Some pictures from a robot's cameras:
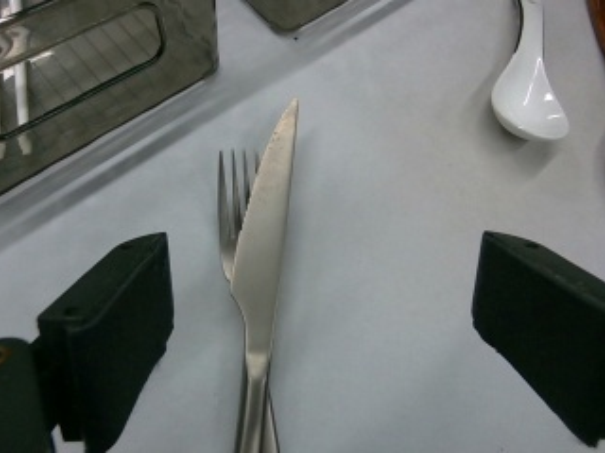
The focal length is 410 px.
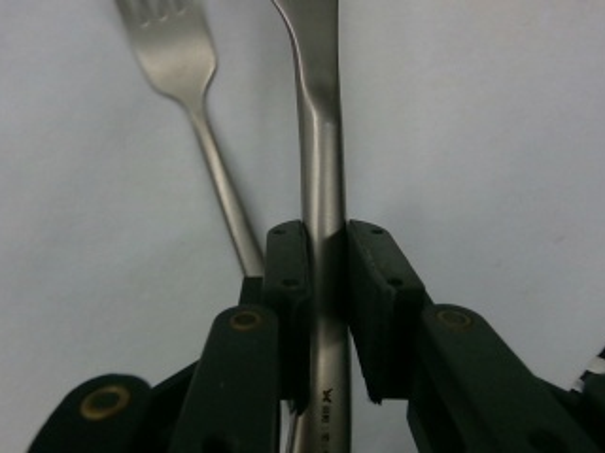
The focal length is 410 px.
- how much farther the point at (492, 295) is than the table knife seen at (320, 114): 46 millimetres
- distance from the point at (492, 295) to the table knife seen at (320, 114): 88 millimetres
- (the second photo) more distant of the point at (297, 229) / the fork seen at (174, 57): the fork seen at (174, 57)
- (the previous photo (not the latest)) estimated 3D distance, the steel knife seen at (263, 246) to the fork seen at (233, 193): 32 millimetres
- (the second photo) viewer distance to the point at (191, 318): 129 millimetres
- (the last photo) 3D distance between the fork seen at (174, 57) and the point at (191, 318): 83 millimetres
